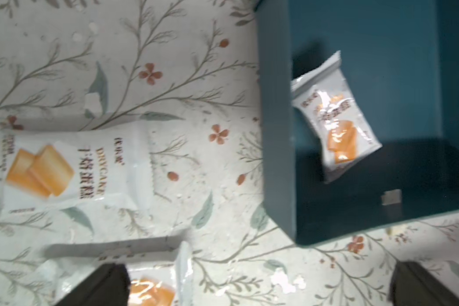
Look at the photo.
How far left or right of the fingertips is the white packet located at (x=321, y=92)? Roughly 3.8 cm right for the white packet located at (x=321, y=92).
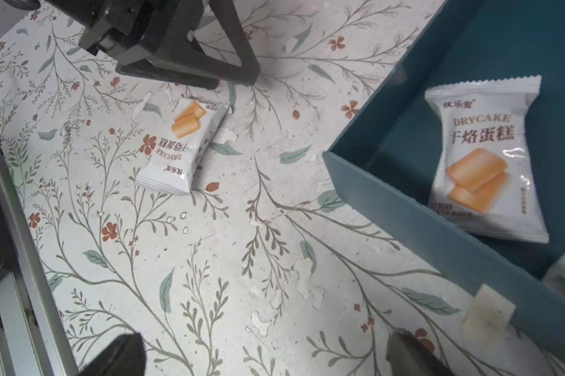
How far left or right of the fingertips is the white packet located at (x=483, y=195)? Roughly 11.7 cm right for the white packet located at (x=483, y=195).
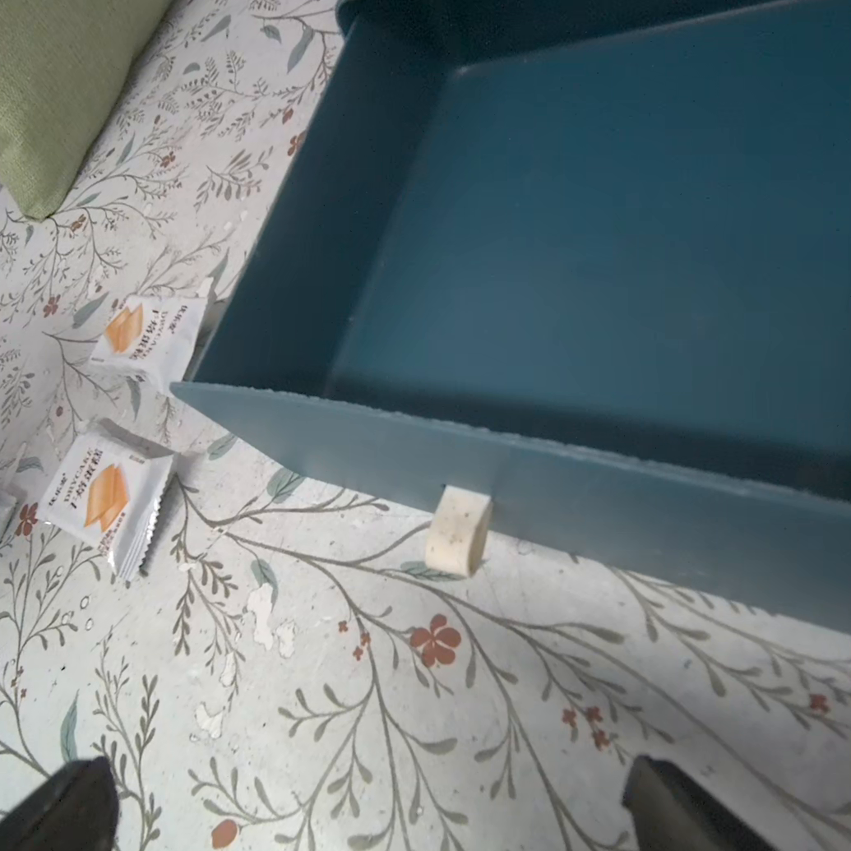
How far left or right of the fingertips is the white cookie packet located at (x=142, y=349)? Roughly 12.1 cm left for the white cookie packet located at (x=142, y=349).
